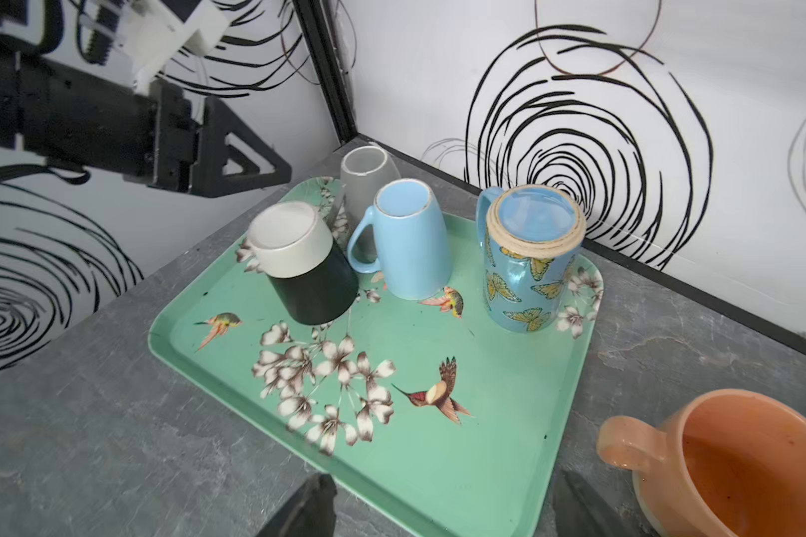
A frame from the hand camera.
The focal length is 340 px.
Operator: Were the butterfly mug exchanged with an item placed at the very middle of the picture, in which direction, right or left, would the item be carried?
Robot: right
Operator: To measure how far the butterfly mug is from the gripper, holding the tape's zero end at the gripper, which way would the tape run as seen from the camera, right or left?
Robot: right
